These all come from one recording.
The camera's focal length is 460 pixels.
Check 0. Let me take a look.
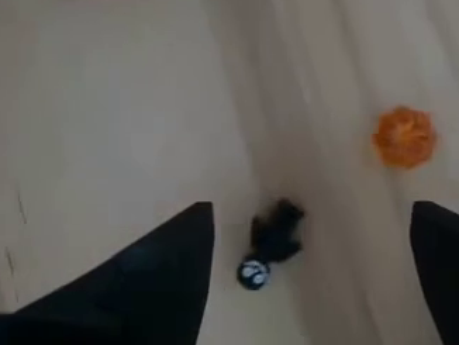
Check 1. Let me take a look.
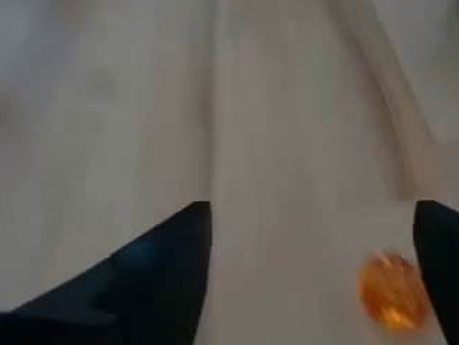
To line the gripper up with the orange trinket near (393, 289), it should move 3 cm right and 4 cm down.
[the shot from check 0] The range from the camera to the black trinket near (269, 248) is 17 cm.
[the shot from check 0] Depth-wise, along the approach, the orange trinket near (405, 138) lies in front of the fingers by 7 cm.
